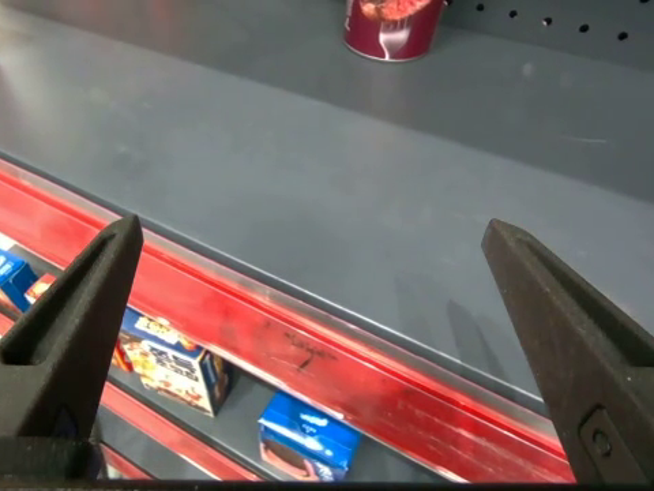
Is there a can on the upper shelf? Yes, part of a can is visible at the top.
Which would the camera see as farther away: the spot at pixel (97, 127) or the spot at pixel (624, 265)? the spot at pixel (97, 127)
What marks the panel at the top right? It has a row of small round holes.
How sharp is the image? Slightly soft and blurry.
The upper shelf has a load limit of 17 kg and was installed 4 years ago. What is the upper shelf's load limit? The upper shelf's load limit is 17 kg.
